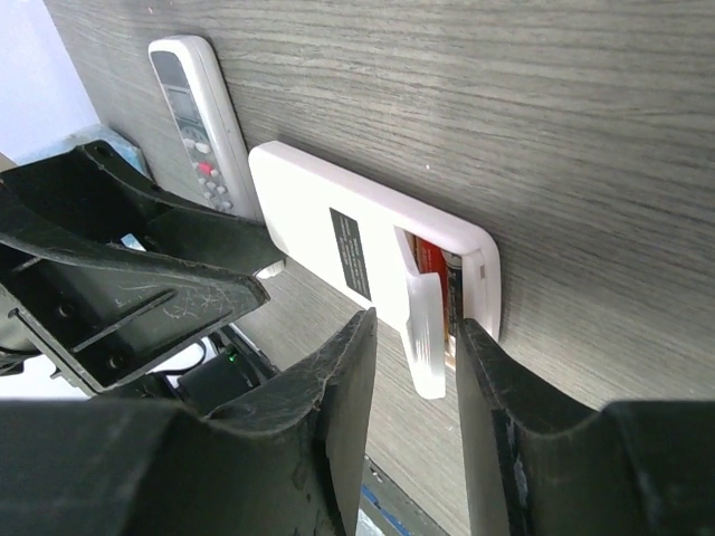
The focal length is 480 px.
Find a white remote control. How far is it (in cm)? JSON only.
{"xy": [182, 58], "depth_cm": 22.3}
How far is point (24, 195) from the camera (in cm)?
21.7
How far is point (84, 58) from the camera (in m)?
0.44
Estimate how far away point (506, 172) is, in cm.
13.2
